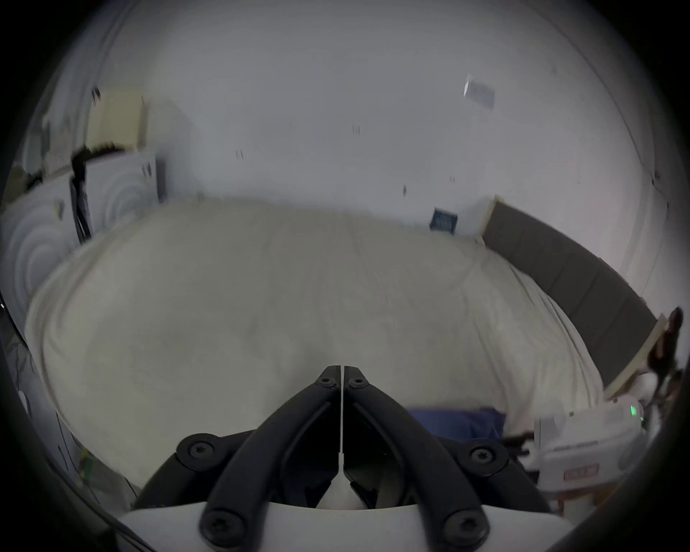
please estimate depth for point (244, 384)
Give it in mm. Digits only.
231

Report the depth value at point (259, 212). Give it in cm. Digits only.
78.2

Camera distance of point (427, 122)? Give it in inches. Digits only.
34.0

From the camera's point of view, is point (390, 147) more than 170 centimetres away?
No.

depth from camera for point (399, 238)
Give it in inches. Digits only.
32.0

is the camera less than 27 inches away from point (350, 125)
No.

